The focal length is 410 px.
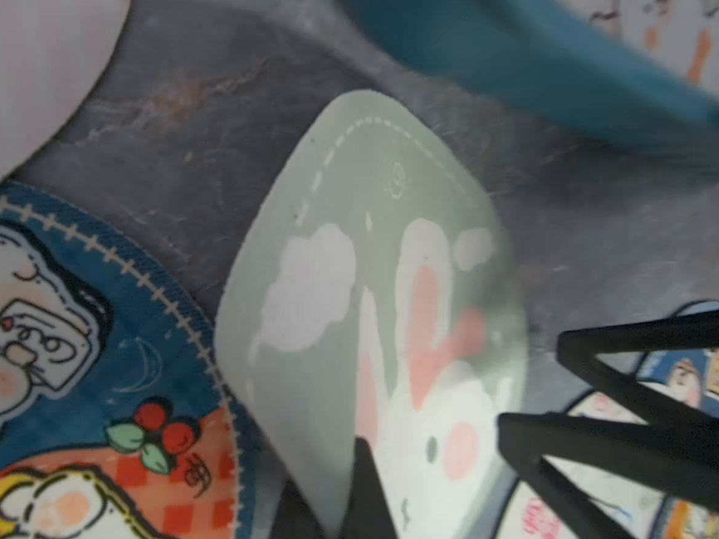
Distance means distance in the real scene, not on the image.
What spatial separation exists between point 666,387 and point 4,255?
0.32 meters

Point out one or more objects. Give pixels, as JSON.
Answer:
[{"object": "bunny coaster", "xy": [376, 316]}]

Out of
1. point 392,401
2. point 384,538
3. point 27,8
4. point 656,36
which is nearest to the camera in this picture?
point 384,538

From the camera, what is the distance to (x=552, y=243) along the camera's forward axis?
0.20 metres

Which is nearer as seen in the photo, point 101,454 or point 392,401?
point 101,454

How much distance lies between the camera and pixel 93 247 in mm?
108

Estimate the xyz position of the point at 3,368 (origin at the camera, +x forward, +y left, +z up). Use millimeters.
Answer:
(101, 93, -24)

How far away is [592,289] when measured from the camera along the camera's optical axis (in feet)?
0.73

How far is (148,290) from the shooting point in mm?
116

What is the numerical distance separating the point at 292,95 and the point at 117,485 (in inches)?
4.88

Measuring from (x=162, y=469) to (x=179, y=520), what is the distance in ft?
0.06

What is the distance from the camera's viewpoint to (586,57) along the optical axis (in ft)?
0.32

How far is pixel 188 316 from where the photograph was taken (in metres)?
0.12

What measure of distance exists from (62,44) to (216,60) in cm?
4.1

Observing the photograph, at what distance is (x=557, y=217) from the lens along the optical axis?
0.669 ft

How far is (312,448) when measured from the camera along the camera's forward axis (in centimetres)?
9.0

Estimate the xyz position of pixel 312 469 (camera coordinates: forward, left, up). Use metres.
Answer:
(0.085, 0.010, -0.037)

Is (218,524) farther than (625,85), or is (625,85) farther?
(218,524)
